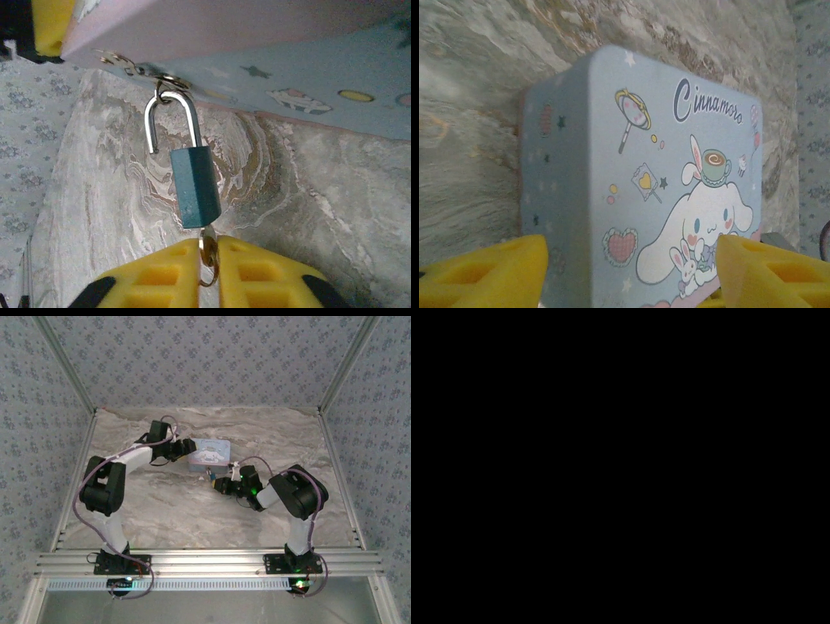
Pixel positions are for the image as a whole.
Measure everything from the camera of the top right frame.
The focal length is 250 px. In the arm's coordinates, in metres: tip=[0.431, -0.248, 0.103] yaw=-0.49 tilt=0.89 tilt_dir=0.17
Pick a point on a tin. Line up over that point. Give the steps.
Tin: pixel (644, 161)
Where the gripper would land: (617, 244)
Gap right in the image ~ 0.013 m
Gap up in the image ~ 0.033 m
Image right, in the arm's axes = (cos(yaw), sin(yaw)) = (cos(-0.49), sin(-0.49)) = (0.882, -0.471)
Image up, in the arm's axes = (-sin(yaw), cos(yaw)) = (0.471, 0.882)
Move = gap right * image right + gap up * image up = 0.013 * (0.882, -0.471) + 0.033 * (0.471, 0.882) = (0.027, 0.023) m
New position = tip + move = (0.431, -0.248) + (0.027, 0.023) = (0.458, -0.225) m
Length of the move = sqrt(0.027**2 + 0.023**2) = 0.035 m
Lined up before moving (within 0.02 m)? 0.035 >= 0.02, so no
